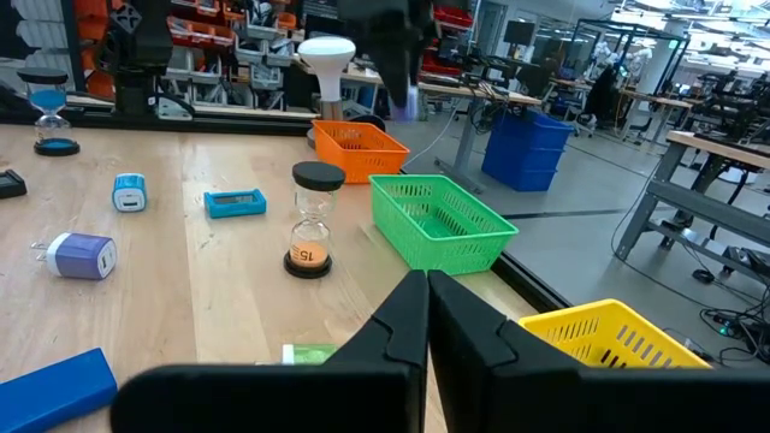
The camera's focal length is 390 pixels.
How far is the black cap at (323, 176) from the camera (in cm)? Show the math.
Physical span ≈ 4.4 cm
Edges: (294, 176), (344, 176)
Span in the image = 344 − 294 = 50 px
Depth = focal length × physical span ÷ span in the image = 390 × 4.4 ÷ 50 = 34.3 cm
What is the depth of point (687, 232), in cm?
279.3
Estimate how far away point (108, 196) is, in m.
0.441
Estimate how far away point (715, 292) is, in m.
2.502
